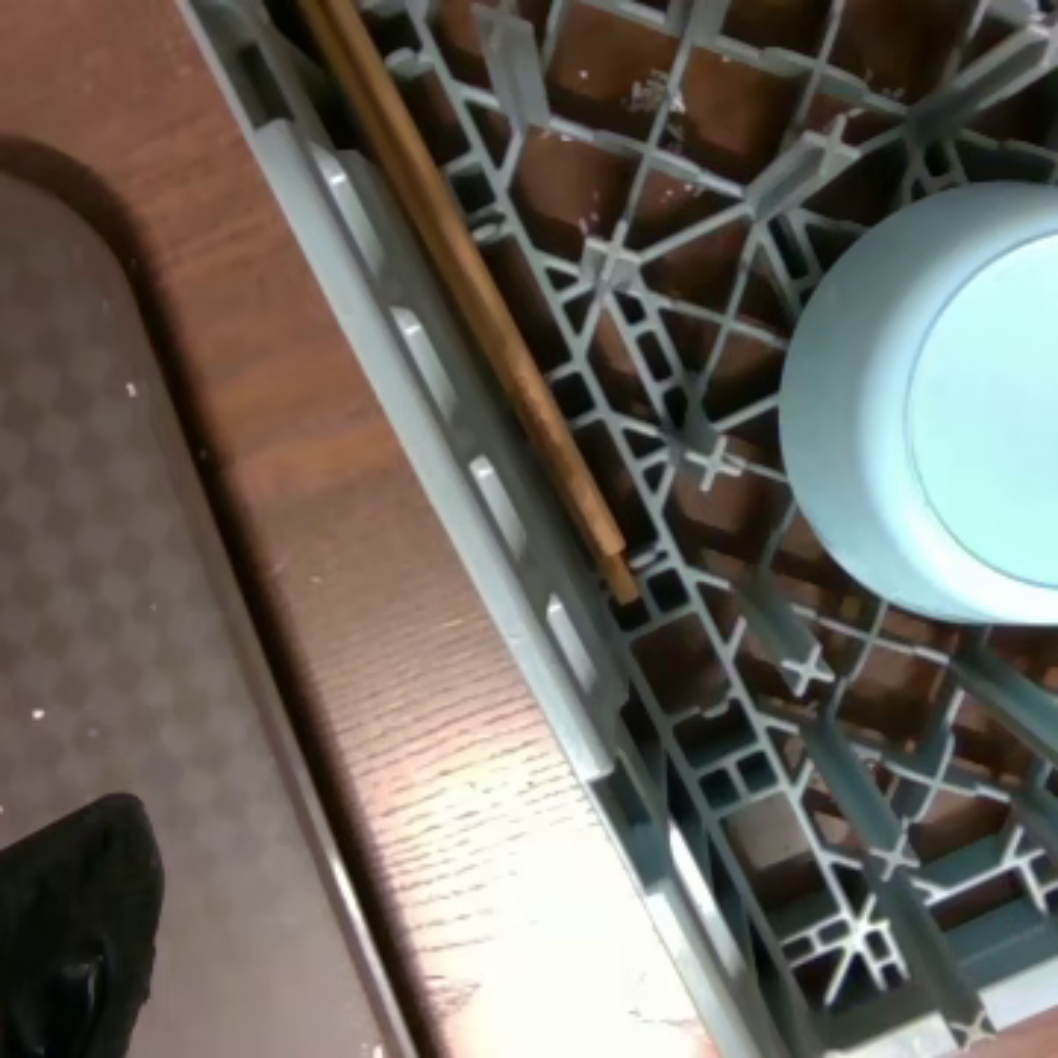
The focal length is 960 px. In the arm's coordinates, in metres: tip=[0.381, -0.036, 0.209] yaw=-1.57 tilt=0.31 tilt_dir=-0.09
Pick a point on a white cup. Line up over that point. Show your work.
White cup: pixel (1027, 407)
Spot straight below the gripper: (595, 566)
Gap right in the image ≈ 0.095 m
Gap up in the image ≈ 0.048 m
Image right, in the arm's axes = (cos(yaw), sin(yaw)) = (cos(-1.57), sin(-1.57)) = (0.001, -1.000)
Image up, in the arm's axes = (-sin(yaw), cos(yaw)) = (1.000, 0.001)
Move = gap right · image right + gap up · image up = 0.095 · (0.001, -1.000) + 0.048 · (1.000, 0.001) = (0.048, -0.095) m
Target = tip + move = (0.381, -0.036) + (0.048, -0.095) = (0.429, -0.131) m
Length of the move = √(0.048² + (-0.095)²) = 0.106 m
Lined up to begin with (within 0.02 m)? 0.106 ≥ 0.02, so no
